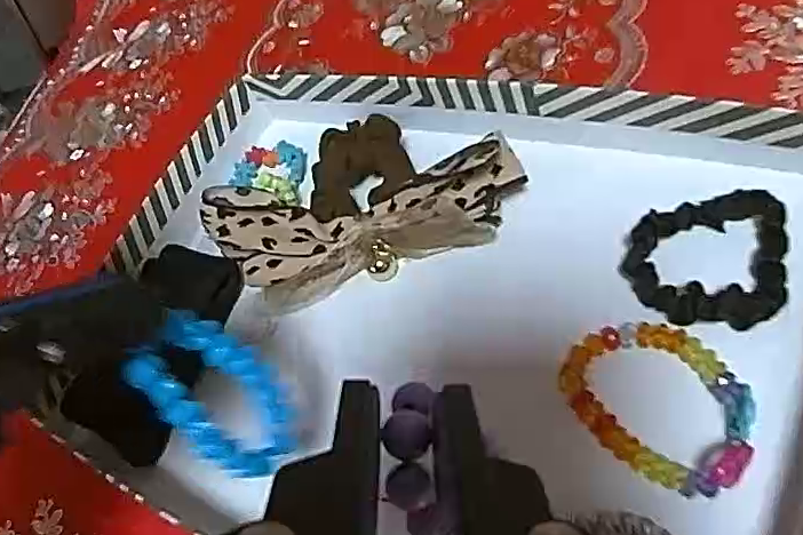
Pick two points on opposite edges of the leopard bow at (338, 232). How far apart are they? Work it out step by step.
Actual size ≈ 13.0 cm
Edge pixels: (226, 254), (500, 201)
Apparent size = √((500 − 226)² + (254 − 201)²) = 279 px
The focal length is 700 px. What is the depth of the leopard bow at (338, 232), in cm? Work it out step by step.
Depth = focal length × actual size ÷ apparent size = 700 × 13.0 ÷ 279 = 32.6 cm
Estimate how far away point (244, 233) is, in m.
0.311
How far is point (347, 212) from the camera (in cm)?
33.3
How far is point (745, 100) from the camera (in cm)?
30.2
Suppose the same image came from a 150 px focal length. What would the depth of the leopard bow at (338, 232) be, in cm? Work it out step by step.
Depth = focal length × actual size ÷ apparent size = 150 × 13.0 ÷ 279 = 7.0 cm
